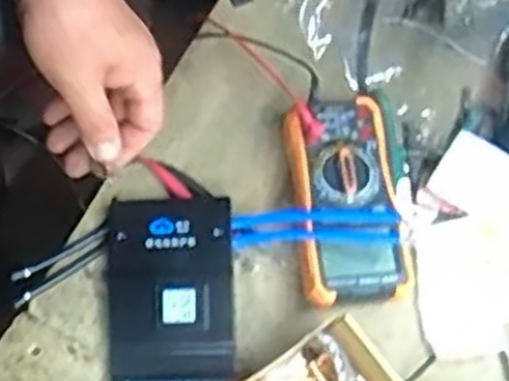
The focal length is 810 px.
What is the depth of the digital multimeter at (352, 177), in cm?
67.6
